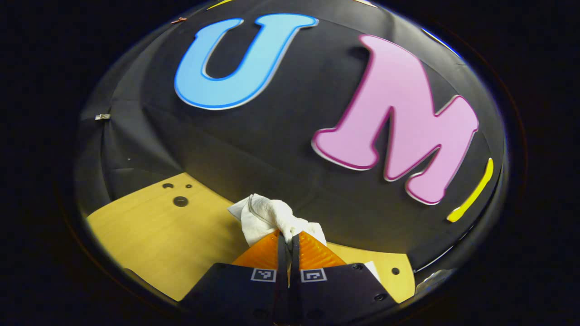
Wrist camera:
How much more distant than point [295, 128] is point [366, 249]? A rough figure will do. -> Around 15 centimeters.
Say the depth of point [334, 255]. A rough figure will do. -> Around 8 centimeters.
Please report the distance between the lens and point [240, 94]. A rough figure will do. -> Around 23 centimeters.
How far does the camera sit from point [359, 176]? A rough figure will do. -> Around 25 centimeters.
Who is nearer to the camera, point [168, 162] or point [171, 204]? -> Point [171, 204].
What is the distance between point [359, 176] and point [168, 162], measured point to point? A rough figure will do. -> Around 66 centimeters.
